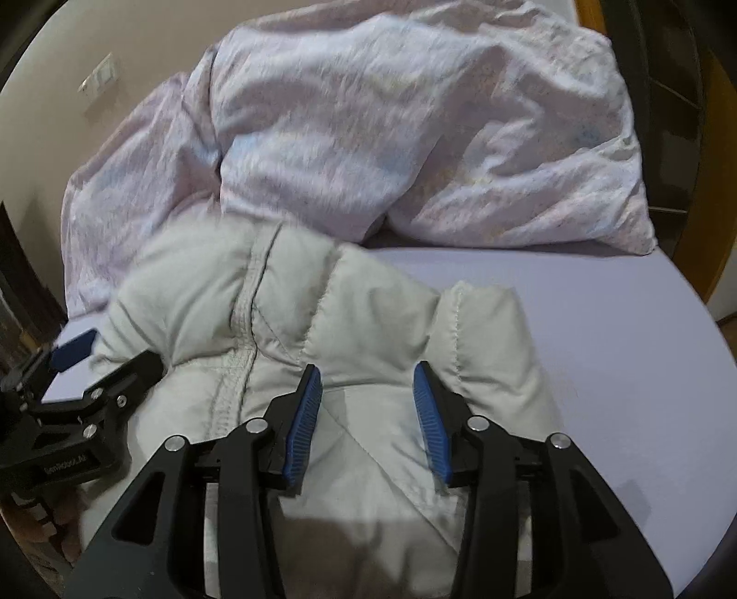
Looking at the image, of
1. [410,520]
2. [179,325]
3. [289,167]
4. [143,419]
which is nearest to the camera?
[410,520]

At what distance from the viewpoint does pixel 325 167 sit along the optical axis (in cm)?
27.5

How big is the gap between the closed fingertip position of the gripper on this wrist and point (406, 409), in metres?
0.02

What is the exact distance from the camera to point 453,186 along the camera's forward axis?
0.879 ft

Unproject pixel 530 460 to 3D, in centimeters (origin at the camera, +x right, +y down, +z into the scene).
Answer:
(4.6, 4.6, 6.1)

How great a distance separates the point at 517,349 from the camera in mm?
109

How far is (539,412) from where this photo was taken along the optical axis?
0.09 m

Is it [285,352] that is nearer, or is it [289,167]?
[285,352]

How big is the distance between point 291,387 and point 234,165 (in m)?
0.30

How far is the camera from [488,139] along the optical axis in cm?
23.5

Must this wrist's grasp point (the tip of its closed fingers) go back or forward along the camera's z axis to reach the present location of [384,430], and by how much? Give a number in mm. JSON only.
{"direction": "back", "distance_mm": 24}

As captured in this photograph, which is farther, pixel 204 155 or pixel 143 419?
pixel 204 155

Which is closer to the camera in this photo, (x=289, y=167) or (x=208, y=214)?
(x=289, y=167)

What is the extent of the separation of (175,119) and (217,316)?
376 millimetres

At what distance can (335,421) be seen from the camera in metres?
0.11

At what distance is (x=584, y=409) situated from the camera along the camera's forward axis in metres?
0.14

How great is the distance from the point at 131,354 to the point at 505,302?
20.8cm

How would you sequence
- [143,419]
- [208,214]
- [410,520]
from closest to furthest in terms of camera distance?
[410,520], [143,419], [208,214]

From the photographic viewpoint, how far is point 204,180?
33.4 cm

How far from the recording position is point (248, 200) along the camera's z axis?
29.8 centimetres

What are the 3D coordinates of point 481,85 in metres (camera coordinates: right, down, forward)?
(0.112, -0.209, 0.203)

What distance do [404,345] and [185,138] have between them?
15.74 inches

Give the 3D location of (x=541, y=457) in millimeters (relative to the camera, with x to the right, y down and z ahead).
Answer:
(50, 45, 61)

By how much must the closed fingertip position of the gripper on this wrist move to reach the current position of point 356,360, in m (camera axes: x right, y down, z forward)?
(-0.006, -0.009, -0.004)

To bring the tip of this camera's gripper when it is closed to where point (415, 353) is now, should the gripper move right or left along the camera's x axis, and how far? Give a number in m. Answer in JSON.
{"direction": "right", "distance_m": 0.021}

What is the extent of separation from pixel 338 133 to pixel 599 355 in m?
0.32

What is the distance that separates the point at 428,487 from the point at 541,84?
337 mm
